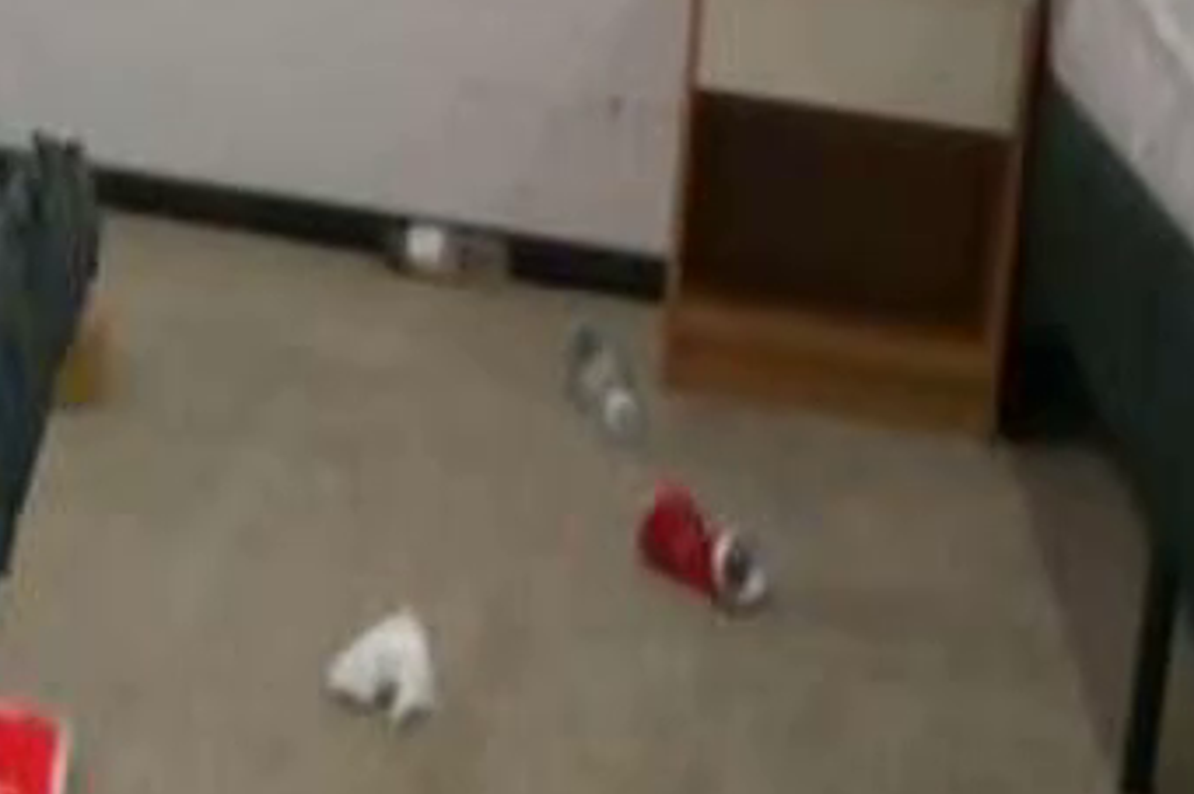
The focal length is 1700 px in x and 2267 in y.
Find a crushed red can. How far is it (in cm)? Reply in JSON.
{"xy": [719, 561], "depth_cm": 150.5}
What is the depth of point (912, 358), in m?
1.996
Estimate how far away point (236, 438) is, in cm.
170.4
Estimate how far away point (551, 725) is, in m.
1.293
